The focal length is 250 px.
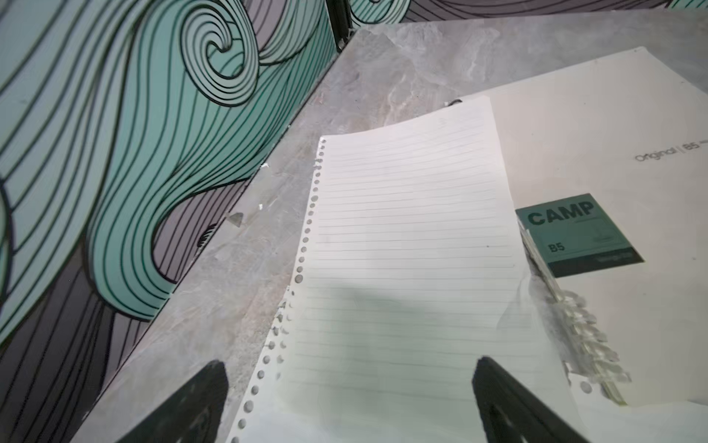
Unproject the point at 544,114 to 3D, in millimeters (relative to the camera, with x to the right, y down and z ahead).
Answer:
(188, -101, 239)

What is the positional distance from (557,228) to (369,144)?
184 mm

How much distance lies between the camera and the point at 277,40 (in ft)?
1.172

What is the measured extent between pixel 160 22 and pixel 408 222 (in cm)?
28.9

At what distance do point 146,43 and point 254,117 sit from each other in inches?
5.37

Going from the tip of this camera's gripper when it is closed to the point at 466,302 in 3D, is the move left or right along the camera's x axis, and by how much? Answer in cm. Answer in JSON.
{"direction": "right", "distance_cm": 8.2}

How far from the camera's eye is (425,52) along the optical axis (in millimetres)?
347

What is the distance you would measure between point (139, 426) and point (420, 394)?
142mm

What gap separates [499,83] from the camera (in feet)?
0.917

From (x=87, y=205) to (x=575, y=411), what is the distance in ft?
1.227

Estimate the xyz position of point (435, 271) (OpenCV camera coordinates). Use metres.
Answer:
(0.066, 0.033, 0.190)

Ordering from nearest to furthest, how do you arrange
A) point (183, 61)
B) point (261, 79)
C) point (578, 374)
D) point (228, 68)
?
point (578, 374) < point (183, 61) < point (228, 68) < point (261, 79)

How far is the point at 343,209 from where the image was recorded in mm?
240

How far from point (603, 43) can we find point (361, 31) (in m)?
0.324

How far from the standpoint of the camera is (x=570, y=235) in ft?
0.587

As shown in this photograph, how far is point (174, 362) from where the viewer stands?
0.201m

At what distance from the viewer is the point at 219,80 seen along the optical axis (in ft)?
0.965

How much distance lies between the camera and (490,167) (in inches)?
8.77

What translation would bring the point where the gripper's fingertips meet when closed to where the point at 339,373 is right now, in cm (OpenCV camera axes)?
(-0.7, 4.4, 7.5)

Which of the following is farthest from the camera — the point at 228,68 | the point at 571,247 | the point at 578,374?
the point at 228,68

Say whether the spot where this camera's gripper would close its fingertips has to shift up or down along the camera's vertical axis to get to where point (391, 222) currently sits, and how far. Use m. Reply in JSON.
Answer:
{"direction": "up", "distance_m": 0.054}

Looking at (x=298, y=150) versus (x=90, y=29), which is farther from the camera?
(x=298, y=150)

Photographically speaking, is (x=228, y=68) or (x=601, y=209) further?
(x=228, y=68)

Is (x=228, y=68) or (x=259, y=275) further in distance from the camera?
(x=228, y=68)

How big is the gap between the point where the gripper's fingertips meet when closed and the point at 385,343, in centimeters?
8.6

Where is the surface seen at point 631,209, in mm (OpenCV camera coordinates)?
(203, -12, 178)

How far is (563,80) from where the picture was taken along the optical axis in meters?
0.254
